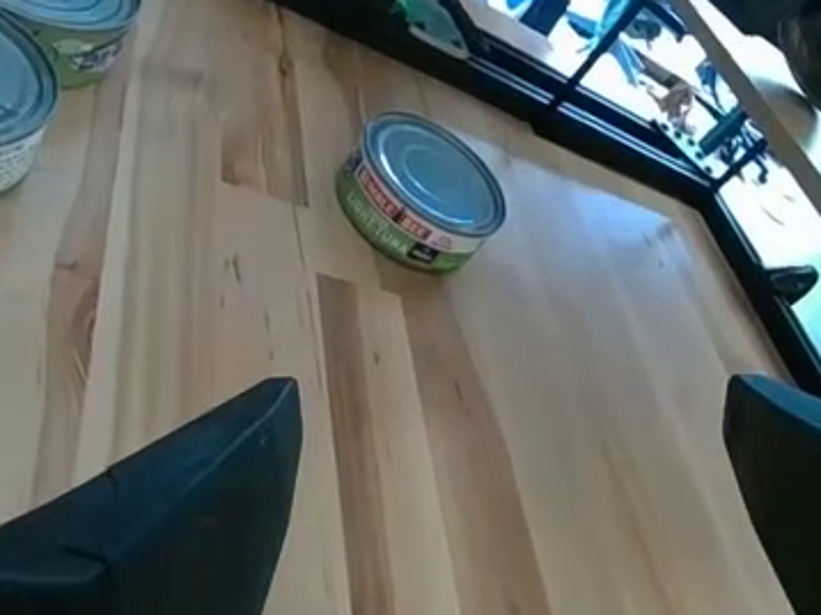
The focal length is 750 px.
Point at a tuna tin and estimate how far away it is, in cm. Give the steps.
Position in the image: (420, 193)
Edges: (360, 137), (476, 252)
Apparent span = √((476 − 360)² + (252 − 137)²) = 163 px
True span ≈ 8.0 cm
Depth = focal length × true span ÷ apparent span = 750 × 8.0 ÷ 163 = 36.8 cm
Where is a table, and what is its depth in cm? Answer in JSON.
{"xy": [553, 393], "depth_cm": 37.8}
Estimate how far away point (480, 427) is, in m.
0.330
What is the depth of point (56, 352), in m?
0.237
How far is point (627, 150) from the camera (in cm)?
62.2
